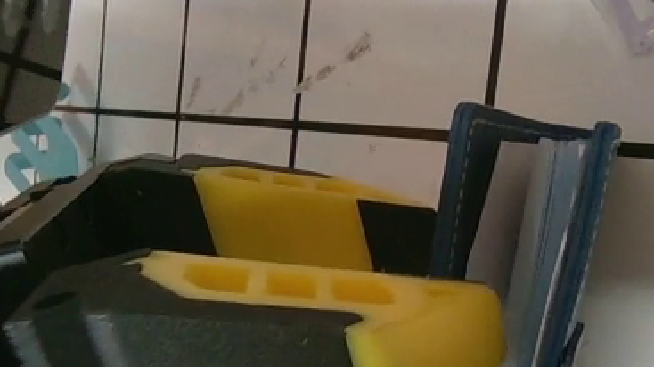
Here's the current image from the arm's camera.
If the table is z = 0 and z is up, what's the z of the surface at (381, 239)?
4.9 centimetres
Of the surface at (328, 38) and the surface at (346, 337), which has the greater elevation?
the surface at (346, 337)
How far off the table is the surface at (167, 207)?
9.2 centimetres
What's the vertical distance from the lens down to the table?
17.5 centimetres
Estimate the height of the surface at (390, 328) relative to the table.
10.2 centimetres
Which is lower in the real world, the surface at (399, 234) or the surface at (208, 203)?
the surface at (399, 234)
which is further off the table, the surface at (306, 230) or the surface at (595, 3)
the surface at (306, 230)
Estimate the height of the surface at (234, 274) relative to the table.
11.2 centimetres
